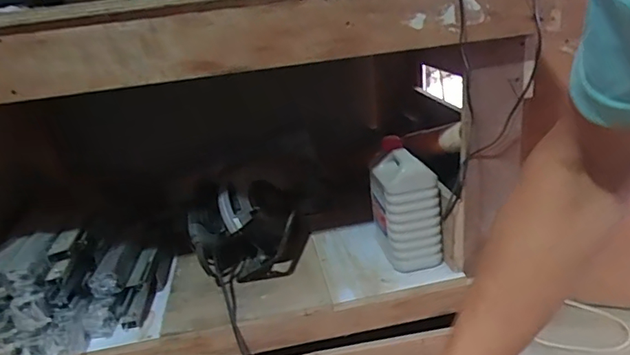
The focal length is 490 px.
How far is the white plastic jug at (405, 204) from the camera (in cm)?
102.6
